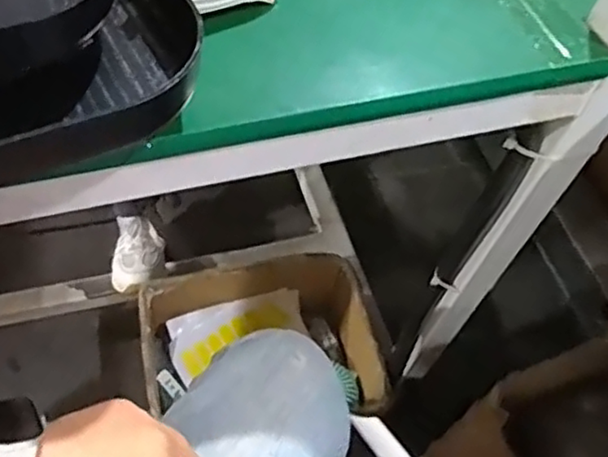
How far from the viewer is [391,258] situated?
1.24 meters

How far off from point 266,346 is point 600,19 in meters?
0.34

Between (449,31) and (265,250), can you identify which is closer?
(449,31)

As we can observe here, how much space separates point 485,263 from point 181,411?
0.35m

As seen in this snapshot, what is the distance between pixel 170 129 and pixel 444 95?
181mm

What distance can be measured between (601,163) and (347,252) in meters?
0.48

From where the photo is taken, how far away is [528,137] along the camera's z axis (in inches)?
21.41

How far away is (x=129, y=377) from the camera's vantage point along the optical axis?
1.18 metres

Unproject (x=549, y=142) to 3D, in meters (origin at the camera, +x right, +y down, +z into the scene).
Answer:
(0.189, -0.070, 0.548)

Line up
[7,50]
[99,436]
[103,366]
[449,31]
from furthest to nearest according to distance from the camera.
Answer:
1. [103,366]
2. [449,31]
3. [99,436]
4. [7,50]

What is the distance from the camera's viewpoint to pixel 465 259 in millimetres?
718

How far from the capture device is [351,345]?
1145 mm

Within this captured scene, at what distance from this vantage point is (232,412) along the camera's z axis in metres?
0.51

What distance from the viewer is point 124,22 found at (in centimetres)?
40.3

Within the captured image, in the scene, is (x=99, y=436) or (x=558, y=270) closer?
(x=99, y=436)

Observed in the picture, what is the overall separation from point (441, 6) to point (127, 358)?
925 millimetres

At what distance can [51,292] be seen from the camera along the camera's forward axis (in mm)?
1095

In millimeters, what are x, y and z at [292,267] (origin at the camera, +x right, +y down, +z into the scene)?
(-23, 60, 1055)

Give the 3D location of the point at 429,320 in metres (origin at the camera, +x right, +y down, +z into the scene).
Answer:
(0.145, 0.108, 0.837)

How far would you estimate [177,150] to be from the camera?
0.40m

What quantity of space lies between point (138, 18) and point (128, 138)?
0.394ft

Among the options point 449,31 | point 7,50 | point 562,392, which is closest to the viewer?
point 7,50
